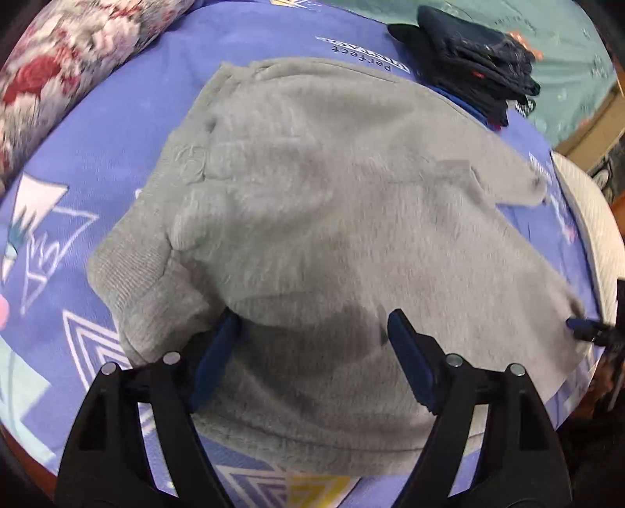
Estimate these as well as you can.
Q1. Give an estimate of the distance between the spot at column 332, row 219 and the bed at column 129, row 129.
A1. roughly 20.7 centimeters

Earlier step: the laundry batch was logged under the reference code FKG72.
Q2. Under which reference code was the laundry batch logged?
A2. The laundry batch was logged under the reference code FKG72.

Q3. distance from camera to the point at column 470, row 328?
A3. roughly 15.1 centimeters

Q4. how much behind the point at column 167, row 230 is the point at column 474, row 316
A4. roughly 4.1 centimeters

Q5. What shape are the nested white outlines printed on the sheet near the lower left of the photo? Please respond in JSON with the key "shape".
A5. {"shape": "triangle"}

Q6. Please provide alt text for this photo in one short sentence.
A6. Black gripper fingers are positioned over a gray garment spread on a blue patterned sheet, with dark folded clothing behind it.

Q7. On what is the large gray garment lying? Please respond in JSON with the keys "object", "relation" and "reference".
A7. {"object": "gray garment", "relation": "on", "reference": "blue patterned sheet"}

